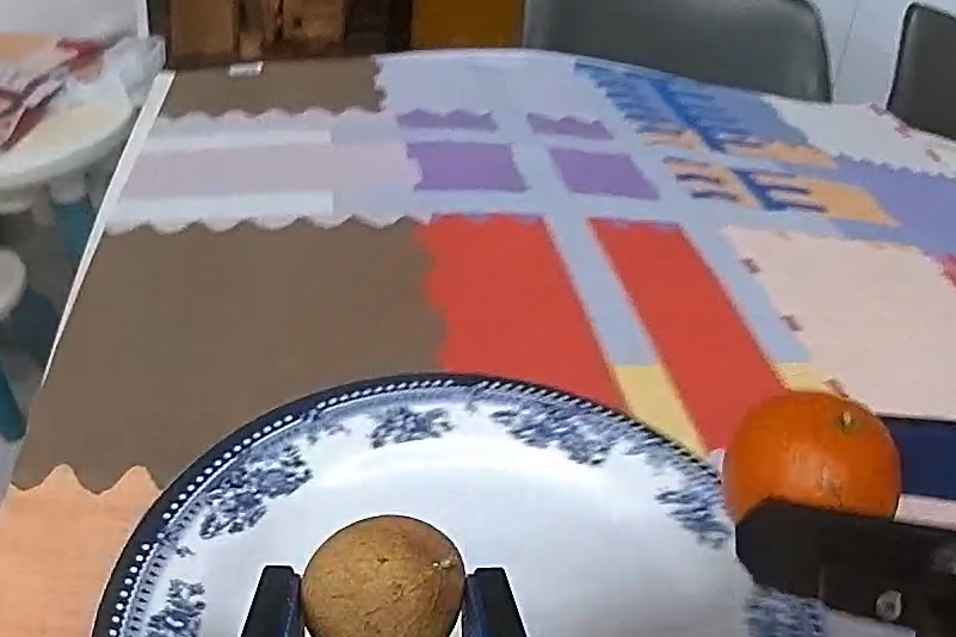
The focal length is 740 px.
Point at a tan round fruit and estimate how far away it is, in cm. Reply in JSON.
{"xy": [387, 580], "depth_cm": 10.3}
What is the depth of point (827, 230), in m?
0.412
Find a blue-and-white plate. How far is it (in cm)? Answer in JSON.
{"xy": [605, 526], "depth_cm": 23.6}
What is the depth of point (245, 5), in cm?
114.3
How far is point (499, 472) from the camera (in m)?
0.250
